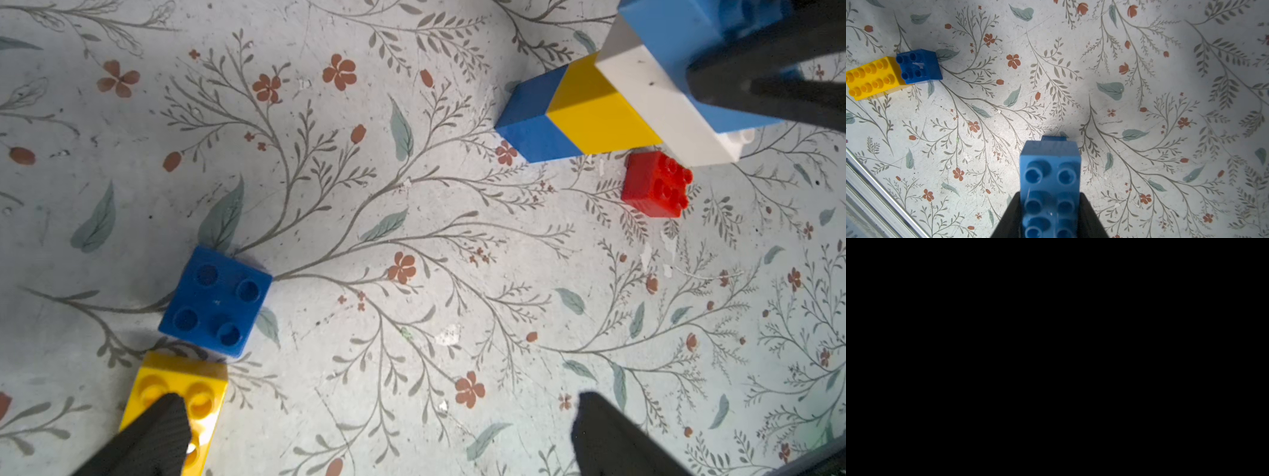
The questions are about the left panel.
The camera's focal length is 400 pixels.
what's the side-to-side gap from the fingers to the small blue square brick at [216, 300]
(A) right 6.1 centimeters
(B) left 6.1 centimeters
(B)
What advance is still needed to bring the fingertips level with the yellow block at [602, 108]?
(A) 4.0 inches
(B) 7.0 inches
(A)
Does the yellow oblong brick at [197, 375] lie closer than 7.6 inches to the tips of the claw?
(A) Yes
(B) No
(A)
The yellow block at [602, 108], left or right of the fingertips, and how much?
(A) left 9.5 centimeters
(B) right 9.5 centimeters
(B)
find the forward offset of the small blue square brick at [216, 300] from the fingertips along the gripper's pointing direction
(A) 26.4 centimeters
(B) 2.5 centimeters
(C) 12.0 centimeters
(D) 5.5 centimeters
(D)
